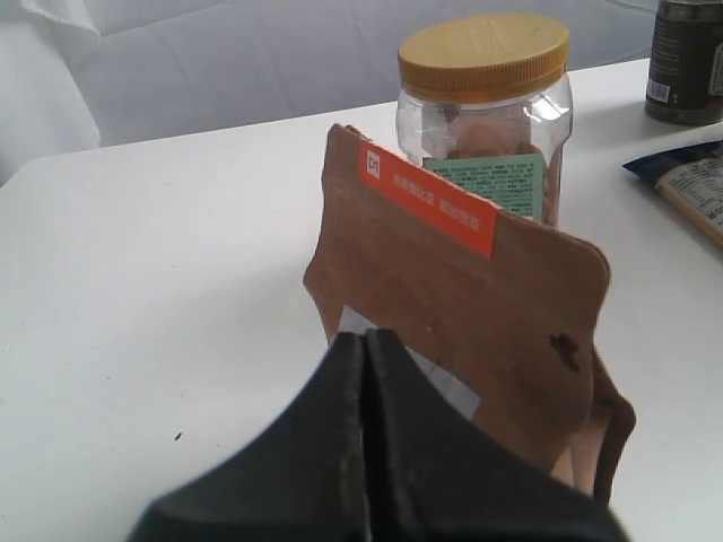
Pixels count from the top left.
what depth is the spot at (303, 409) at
Roughly 84mm from the viewpoint.

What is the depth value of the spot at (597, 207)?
It's about 425mm away.

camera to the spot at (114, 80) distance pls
The camera is 788mm from the spot at (114, 80).

